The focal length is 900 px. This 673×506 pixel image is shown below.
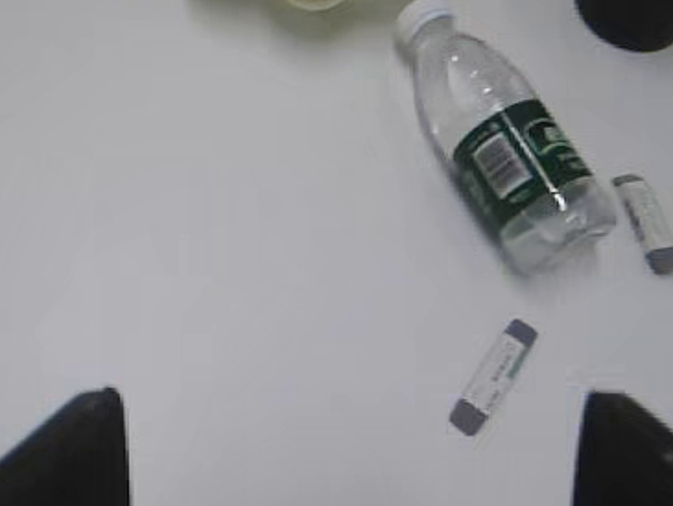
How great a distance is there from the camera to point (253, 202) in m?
0.501

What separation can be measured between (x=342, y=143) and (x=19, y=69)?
190 millimetres

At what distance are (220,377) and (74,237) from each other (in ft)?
0.355

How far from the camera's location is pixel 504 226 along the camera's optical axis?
48.4 centimetres

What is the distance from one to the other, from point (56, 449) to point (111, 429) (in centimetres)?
1.1

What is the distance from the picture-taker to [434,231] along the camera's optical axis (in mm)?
510

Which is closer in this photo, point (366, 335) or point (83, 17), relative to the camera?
point (366, 335)

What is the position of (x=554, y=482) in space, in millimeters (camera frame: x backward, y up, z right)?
(-458, -113, 108)

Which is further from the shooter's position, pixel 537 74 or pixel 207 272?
pixel 537 74

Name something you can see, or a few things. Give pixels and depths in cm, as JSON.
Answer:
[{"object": "eraser", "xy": [493, 379], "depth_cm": 46.6}]

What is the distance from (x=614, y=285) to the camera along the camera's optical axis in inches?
20.15

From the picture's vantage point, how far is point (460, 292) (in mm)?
495

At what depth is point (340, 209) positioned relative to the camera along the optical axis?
0.507 m

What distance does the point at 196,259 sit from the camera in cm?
48.1

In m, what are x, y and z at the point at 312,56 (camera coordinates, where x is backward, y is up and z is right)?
(-0.551, 0.120, -0.015)

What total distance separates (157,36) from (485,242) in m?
0.230

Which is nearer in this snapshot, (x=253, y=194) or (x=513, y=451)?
(x=513, y=451)

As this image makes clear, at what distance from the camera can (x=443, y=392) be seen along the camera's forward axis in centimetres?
47.0
